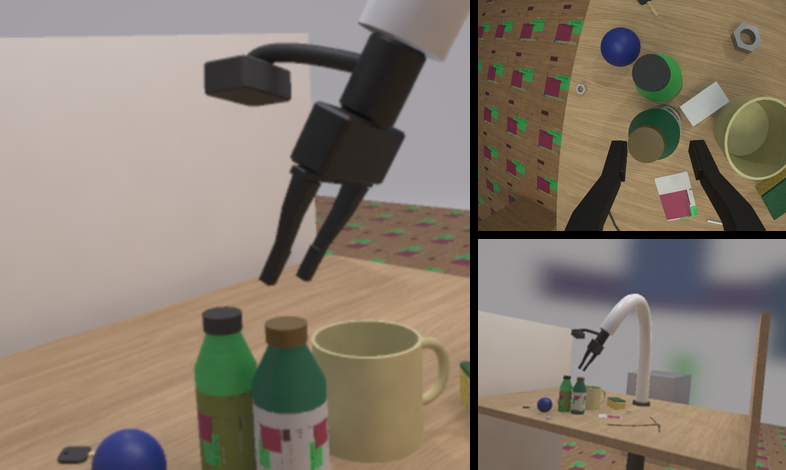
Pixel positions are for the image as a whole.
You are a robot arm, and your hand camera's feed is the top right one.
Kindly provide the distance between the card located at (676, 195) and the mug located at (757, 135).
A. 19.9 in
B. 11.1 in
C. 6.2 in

C

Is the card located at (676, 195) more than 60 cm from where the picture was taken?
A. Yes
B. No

B

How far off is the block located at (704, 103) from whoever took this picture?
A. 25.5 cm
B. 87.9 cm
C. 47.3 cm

A

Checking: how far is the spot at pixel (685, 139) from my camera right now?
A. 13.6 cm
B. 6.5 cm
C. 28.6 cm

C

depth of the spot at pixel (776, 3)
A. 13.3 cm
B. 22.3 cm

B

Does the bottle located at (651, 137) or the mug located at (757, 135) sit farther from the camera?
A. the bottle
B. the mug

B

